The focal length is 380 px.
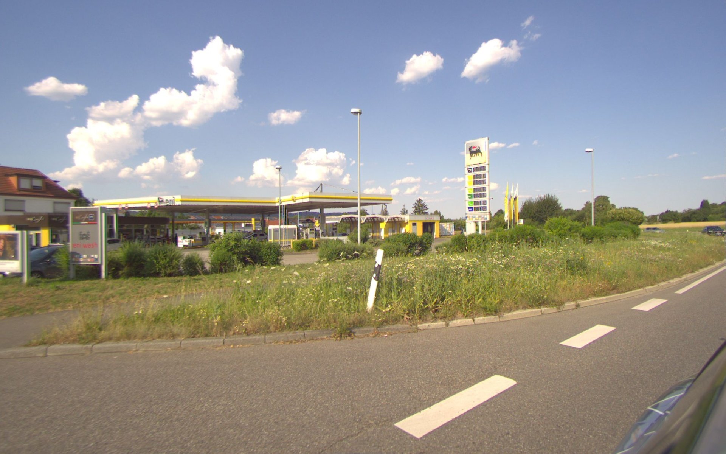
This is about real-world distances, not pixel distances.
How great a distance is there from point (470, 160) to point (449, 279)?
59.6 feet

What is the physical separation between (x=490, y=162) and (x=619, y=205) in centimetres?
4241

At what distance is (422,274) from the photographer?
6.28 m

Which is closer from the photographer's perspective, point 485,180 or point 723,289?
point 723,289

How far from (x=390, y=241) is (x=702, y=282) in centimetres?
1240

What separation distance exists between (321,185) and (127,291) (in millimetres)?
39433

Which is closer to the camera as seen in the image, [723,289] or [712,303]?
[712,303]

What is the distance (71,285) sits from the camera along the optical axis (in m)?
9.36

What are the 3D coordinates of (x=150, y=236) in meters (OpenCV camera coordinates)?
(-28.72, 1.88, 52.00)

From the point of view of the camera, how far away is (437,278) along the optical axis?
23.4ft

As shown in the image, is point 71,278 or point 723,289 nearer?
point 723,289

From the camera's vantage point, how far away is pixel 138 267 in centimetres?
1188

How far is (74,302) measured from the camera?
718 cm

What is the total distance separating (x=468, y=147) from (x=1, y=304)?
22434 mm

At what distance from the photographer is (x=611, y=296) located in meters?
7.52

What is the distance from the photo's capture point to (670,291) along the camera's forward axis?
8504mm

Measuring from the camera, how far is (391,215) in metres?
66.2

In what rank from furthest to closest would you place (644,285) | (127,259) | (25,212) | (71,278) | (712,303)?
(25,212), (127,259), (71,278), (644,285), (712,303)

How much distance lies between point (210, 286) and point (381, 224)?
6683 cm

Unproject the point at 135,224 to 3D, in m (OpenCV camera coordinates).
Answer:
(-29.91, 0.25, 50.54)

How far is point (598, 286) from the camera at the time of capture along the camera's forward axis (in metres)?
7.83

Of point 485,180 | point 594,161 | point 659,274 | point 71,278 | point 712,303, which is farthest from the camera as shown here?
point 594,161

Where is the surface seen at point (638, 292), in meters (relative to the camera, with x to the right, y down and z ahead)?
(6.11, 1.47, 8.20)
